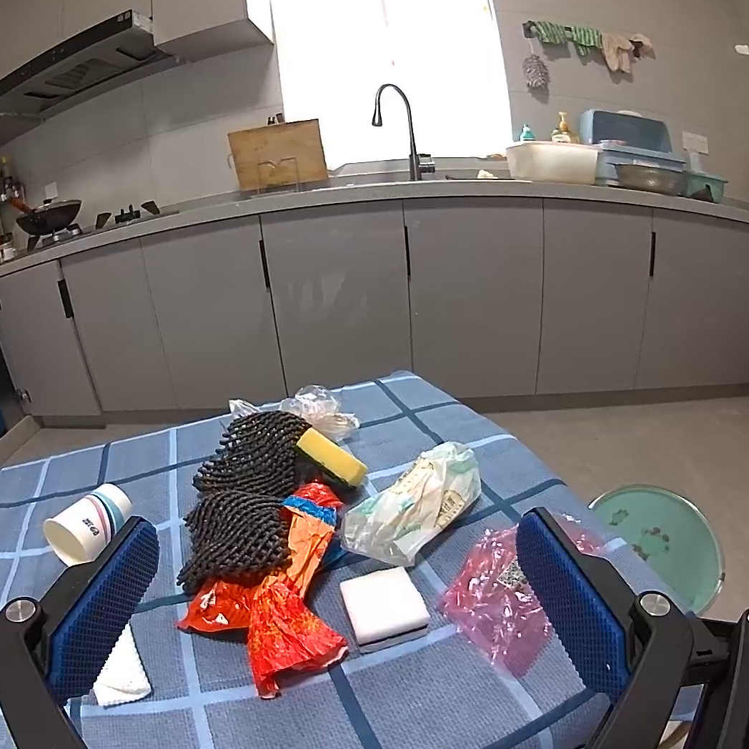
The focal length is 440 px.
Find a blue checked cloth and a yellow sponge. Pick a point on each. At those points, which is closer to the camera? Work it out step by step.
Blue checked cloth: at (383, 747), depth ≈ 21.7 cm
Yellow sponge: at (316, 447), depth ≈ 45.1 cm
Comparison: 21.7 < 45.1
Answer: blue checked cloth
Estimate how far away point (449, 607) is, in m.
0.31
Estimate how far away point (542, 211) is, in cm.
113.9
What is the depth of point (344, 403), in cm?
64.0
